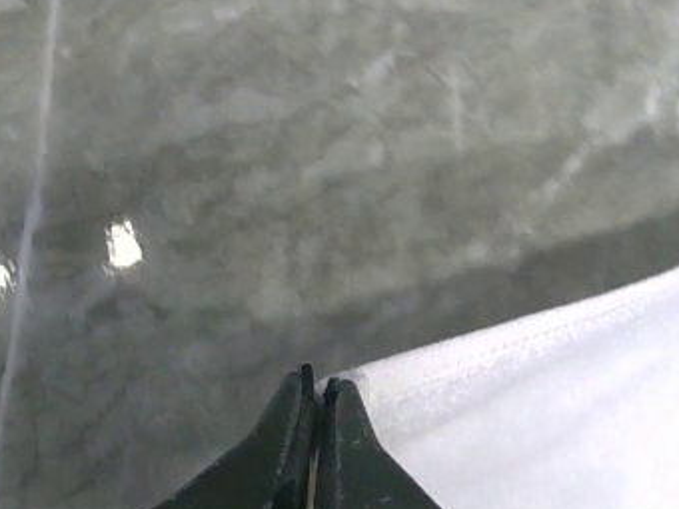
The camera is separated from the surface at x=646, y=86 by 28 cm.
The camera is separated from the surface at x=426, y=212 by 25 cm.
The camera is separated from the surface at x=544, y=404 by 24 cm.
